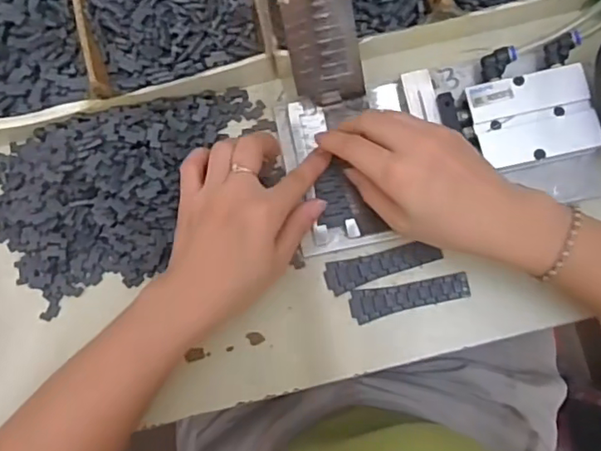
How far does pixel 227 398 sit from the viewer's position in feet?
1.363

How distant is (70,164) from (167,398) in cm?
18.2

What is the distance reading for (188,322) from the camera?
0.370 meters

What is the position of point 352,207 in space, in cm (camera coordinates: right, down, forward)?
(3.7, -1.3, 41.3)

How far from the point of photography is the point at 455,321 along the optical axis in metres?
0.413

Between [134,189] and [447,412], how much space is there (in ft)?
1.152

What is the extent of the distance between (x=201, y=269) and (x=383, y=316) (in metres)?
0.136

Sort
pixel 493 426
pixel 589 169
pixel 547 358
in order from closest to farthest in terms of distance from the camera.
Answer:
1. pixel 589 169
2. pixel 493 426
3. pixel 547 358

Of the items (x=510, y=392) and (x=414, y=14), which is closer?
(x=414, y=14)

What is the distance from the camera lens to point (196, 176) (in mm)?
387

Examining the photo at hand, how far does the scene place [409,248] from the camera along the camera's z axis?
0.424m

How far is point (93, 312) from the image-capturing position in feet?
1.423

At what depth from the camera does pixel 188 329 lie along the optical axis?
1.217ft

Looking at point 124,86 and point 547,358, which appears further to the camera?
point 547,358

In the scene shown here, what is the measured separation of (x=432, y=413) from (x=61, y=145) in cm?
39.5

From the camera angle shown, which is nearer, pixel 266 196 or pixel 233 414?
pixel 266 196

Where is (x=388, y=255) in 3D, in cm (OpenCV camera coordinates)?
(6.4, 2.2, 42.5)

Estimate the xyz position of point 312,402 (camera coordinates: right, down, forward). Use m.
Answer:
(0.011, 0.160, 0.523)

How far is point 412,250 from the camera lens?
42.3 centimetres

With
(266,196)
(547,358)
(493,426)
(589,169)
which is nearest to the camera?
(266,196)

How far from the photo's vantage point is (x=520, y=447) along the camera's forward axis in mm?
529

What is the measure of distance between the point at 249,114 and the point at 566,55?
0.234 m

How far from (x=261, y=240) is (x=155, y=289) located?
76mm
